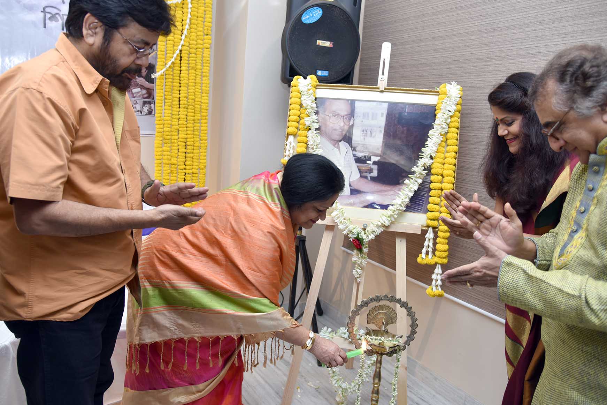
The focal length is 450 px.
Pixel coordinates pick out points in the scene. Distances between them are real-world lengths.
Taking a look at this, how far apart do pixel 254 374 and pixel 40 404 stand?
1586mm

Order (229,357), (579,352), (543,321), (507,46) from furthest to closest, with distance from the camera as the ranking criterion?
(507,46)
(229,357)
(543,321)
(579,352)

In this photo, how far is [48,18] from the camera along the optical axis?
2937 millimetres

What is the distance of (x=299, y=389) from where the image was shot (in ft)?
8.28

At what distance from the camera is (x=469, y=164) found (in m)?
2.46

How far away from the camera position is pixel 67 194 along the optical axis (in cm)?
110

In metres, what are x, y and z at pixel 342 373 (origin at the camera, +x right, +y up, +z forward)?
(0.24, -1.03, 2.70)

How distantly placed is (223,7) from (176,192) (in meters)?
2.33

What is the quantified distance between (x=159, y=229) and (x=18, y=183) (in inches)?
30.8

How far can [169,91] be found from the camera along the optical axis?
306 cm

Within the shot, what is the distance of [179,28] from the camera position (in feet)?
9.68

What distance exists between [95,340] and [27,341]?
0.17m

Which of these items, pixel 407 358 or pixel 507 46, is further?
pixel 407 358

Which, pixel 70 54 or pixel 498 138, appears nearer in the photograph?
pixel 70 54

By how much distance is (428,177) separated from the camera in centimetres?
226

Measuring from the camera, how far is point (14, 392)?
186 cm

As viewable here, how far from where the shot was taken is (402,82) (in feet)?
9.22

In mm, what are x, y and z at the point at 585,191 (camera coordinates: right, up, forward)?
(693, 27, 1098)

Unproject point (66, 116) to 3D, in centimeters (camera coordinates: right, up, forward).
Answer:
(-55, 20, 103)

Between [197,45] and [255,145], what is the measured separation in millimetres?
779

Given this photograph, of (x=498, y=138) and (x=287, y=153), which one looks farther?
(x=287, y=153)

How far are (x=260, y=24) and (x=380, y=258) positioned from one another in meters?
1.78

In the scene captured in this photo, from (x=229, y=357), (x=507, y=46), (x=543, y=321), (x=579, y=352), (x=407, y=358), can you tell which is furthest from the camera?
(x=407, y=358)
